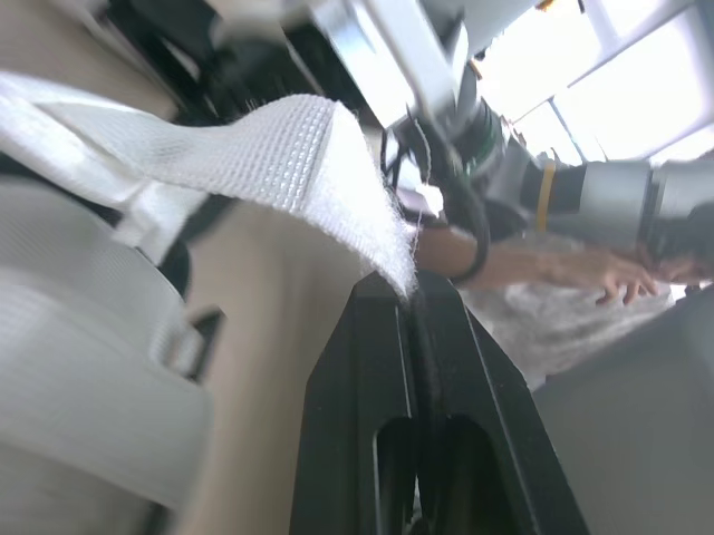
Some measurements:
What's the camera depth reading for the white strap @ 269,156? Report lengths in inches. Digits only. 2.9
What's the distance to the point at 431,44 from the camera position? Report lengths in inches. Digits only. 4.6
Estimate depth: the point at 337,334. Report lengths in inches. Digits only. 2.7
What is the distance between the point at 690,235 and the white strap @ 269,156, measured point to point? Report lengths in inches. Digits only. 12.4
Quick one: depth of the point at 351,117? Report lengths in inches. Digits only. 3.7
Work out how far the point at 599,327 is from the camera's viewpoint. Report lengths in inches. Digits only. 33.1
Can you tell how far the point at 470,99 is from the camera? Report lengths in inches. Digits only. 10.7
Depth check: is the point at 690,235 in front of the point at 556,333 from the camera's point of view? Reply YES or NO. YES
